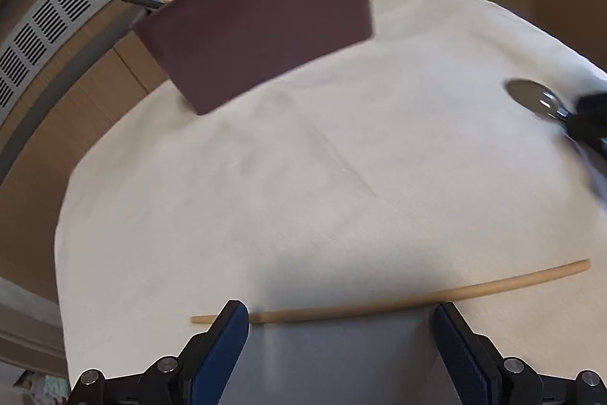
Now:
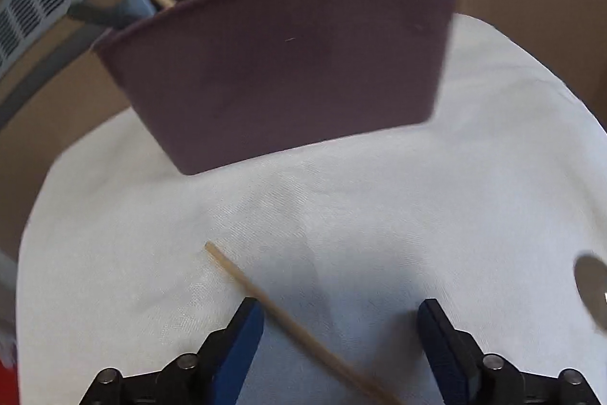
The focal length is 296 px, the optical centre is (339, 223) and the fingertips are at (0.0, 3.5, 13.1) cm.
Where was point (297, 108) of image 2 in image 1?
[278, 43]
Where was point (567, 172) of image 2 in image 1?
[480, 37]
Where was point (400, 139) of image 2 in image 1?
[354, 50]
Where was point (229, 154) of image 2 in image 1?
[235, 88]
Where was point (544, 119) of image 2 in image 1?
[457, 13]
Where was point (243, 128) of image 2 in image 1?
[244, 65]
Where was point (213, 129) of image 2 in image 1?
[224, 70]
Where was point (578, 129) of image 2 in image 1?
[484, 12]
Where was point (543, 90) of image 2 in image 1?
out of view
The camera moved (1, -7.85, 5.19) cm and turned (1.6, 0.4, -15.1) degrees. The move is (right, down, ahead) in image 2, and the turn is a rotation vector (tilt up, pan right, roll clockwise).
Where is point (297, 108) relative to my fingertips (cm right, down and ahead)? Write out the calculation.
In image 1: (278, 43)
Lens distortion: too large to triangulate
Estimated depth ≈ 14.0 cm
Right of the camera ≈ -2.1 cm
Down from the camera ≈ -5.8 cm
From the fingertips = (right, down, depth) − fingertips = (-2.1, -5.8, 14.0) − (0.0, 3.5, 13.1) = (-2.1, -9.3, 0.9) cm
Between the fingers? no
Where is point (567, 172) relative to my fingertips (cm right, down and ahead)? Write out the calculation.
In image 1: (480, 37)
Lens distortion: too large to triangulate
Estimated depth ≈ 13.7 cm
Right of the camera ≈ 13.7 cm
Down from the camera ≈ -3.0 cm
From the fingertips = (right, down, depth) − fingertips = (13.7, -3.0, 13.7) − (0.0, 3.5, 13.1) = (13.7, -6.5, 0.6) cm
Between the fingers? no
